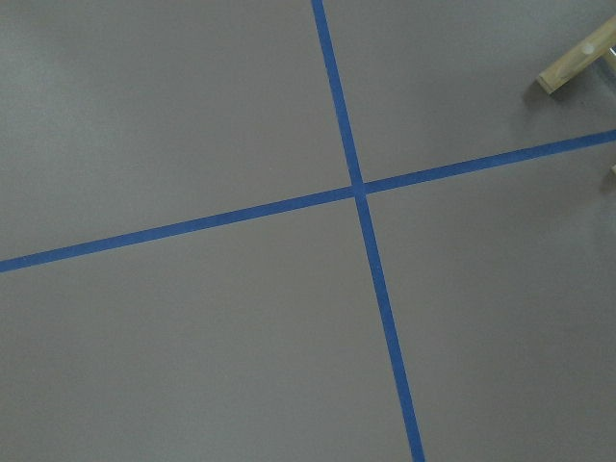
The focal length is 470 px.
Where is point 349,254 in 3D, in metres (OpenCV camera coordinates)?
(0.002, 0.021, 0.405)

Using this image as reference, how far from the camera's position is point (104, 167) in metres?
0.422

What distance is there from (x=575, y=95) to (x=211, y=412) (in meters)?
0.417

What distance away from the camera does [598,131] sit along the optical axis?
1.341 feet

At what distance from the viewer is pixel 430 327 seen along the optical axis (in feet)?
1.299

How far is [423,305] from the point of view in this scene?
0.398 meters

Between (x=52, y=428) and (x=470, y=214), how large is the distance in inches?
15.79

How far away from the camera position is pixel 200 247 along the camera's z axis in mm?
410

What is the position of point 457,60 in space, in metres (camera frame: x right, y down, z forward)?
(0.099, -0.153, 0.422)

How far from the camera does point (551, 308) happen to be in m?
0.395

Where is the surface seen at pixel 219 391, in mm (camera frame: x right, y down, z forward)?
(-107, 135, 395)

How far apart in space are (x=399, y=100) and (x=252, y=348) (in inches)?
9.91

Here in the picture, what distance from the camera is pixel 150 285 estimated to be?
40.8 cm

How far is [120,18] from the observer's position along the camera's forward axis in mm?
439

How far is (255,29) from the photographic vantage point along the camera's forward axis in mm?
432

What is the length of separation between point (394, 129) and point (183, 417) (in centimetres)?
30.6

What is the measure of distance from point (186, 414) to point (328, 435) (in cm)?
12.1

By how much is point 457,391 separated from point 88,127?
401mm
